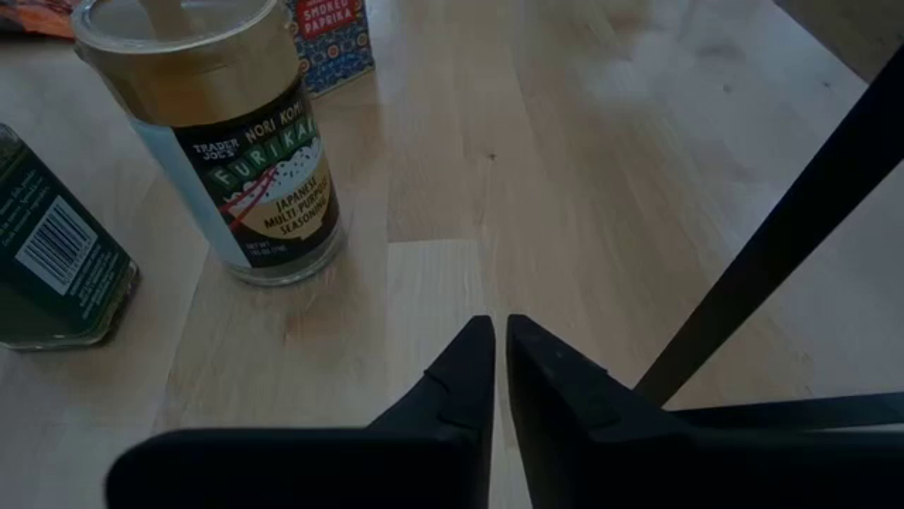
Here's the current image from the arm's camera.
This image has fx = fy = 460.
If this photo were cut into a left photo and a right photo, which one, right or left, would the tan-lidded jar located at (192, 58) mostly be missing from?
right

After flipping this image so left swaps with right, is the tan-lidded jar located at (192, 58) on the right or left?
right

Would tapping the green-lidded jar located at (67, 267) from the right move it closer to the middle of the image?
no

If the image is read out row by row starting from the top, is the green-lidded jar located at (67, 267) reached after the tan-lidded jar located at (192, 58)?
yes

